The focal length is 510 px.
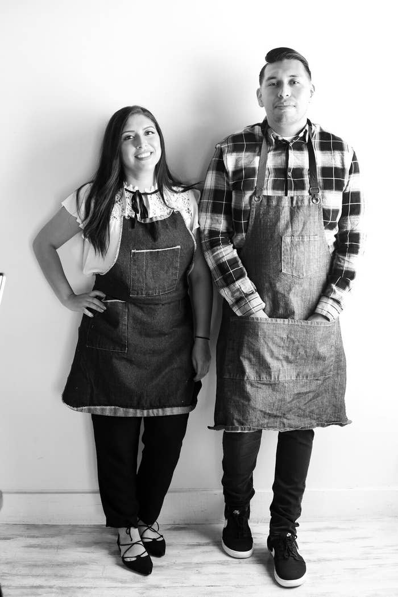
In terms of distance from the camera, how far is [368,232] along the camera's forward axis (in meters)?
1.94

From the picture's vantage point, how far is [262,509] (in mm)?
2100

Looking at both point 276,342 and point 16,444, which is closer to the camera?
point 276,342

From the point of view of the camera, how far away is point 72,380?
6.00ft

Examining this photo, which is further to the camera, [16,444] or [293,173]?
[16,444]

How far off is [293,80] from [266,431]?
131 centimetres

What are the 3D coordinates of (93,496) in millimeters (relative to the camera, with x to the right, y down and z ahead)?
(-430, 809, 2088)

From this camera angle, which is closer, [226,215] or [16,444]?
[226,215]

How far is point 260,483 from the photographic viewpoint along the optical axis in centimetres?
212

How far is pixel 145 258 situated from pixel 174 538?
1120 mm

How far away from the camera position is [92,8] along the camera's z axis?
5.73 ft

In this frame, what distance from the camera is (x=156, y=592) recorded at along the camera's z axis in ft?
5.66

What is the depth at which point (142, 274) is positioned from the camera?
1.71 m

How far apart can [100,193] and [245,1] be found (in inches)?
32.8

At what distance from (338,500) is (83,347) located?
1.23 m

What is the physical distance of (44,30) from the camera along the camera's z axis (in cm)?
175

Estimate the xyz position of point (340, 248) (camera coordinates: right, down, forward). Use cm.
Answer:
(49, -17, 177)

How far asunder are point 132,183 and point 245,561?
4.64 ft

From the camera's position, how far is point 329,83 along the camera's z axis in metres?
1.83

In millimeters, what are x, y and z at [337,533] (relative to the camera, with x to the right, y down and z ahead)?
(549, 932, 2027)

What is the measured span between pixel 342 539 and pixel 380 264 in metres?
1.08
